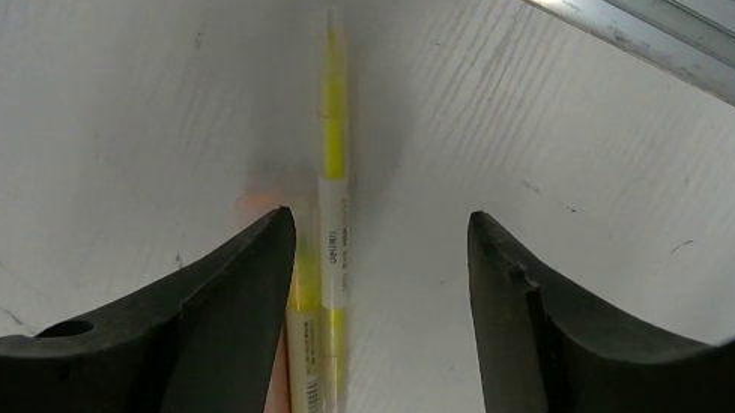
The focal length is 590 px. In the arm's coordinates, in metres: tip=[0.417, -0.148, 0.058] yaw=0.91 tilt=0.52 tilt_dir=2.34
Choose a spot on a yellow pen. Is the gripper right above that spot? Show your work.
Yellow pen: at (332, 99)
Where the gripper would land: (374, 165)
Gap right in the picture: about -0.012 m
Gap up in the picture: about 0.022 m
Picture right, in the arm's axes = (cos(yaw), sin(yaw)) = (cos(0.91), sin(0.91)) = (0.614, 0.790)
Picture up, in the arm's axes = (-sin(yaw), cos(yaw)) = (-0.790, 0.614)
Move = gap right * picture right + gap up * picture up = -0.012 * (0.614, 0.790) + 0.022 * (-0.790, 0.614) = (-0.025, 0.004) m
Goal = tip + move = (0.417, -0.148) + (-0.025, 0.004) = (0.392, -0.144) m
Distance to move = sqrt((-0.025)^2 + 0.004^2) = 0.025 m
Lined up (within 0.02 m)? 0.025 >= 0.02, so no
